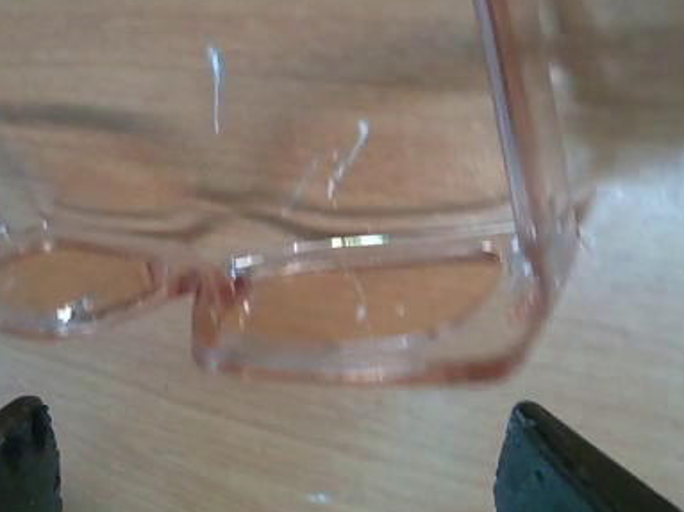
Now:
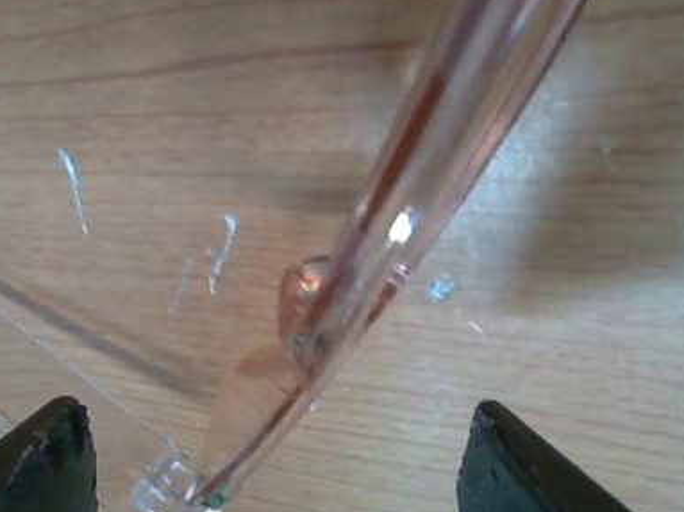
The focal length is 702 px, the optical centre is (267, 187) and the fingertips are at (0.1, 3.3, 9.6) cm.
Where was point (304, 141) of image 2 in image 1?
[452, 55]
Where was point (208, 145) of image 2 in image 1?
[357, 52]
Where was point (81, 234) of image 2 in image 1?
[212, 131]
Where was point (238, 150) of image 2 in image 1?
[386, 59]
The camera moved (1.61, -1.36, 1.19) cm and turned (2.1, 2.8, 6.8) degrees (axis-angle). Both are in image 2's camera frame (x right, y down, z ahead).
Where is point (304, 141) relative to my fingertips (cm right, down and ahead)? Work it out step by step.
Match in image 1: (452, 55)
Lens distortion: small
With the camera's turn undone = (452, 55) rotated by (-2.1, -2.8, -6.8) degrees = (400, 64)
Shift in x = 400 − 304 = 96 px
Pixels from centre = 400 − 267 = 133 px
Depth = (focal length × move right − pixels from centre × move ahead) ÷ shift = (702 × 1.61 − 133 × 1.19) ÷ 96 = (1130.22 − 158.27) ÷ 96 = 971.95 ÷ 96 = 10.1 cm
Right of the camera = (x − centre x) × depth ÷ focal length = (304 − 267) × 10.1 ÷ 702 = 0.5 cm
Down from the camera = (y − centre y) × depth ÷ focal length = (141 − 187) × 10.1 ÷ 702 = -0.7 cm
From the fingertips = (right, down, depth) − fingertips = (0.5, -0.7, 10.1) − (0.1, 3.3, 9.6) = (0.4, -4.0, 0.5) cm
Is that point where the fingertips would close? no
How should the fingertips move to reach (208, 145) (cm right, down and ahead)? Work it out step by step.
Match in image 1: (357, 52)
Lens distortion: small
With the camera's turn undone = (357, 52) rotated by (-2.1, -2.8, -6.8) degrees = (307, 71)
Shift in x = 307 − 208 = 99 px
Pixels from centre = 307 − 267 = 40 px
Depth = (focal length × move right − pixels from centre × move ahead) ÷ shift = (702 × 1.61 − 40 × 1.19) ÷ 99 = (1130.22 − 47.6) ÷ 99 = 1082.62 ÷ 99 = 10.9 cm
Right of the camera = (x − centre x) × depth ÷ focal length = (208 − 267) × 10.9 ÷ 702 = -0.9 cm
Down from the camera = (y − centre y) × depth ÷ focal length = (145 − 187) × 10.9 ÷ 702 = -0.7 cm
From the fingertips = (right, down, depth) − fingertips = (-0.9, -0.7, 10.9) − (0.1, 3.3, 9.6) = (-1.0, -4.0, 1.3) cm
Is that point where the fingertips would close? no
